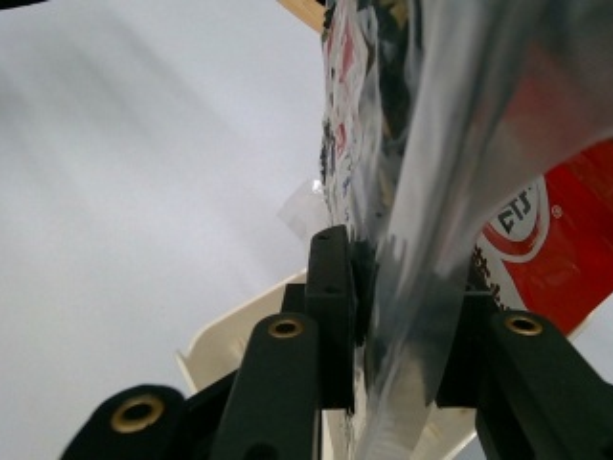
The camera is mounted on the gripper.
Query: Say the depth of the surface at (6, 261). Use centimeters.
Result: 35.3 cm
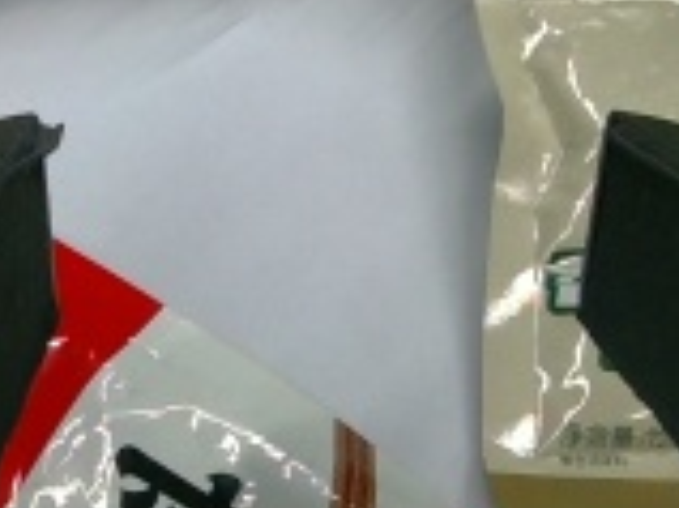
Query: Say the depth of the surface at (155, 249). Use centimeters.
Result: 16.9 cm
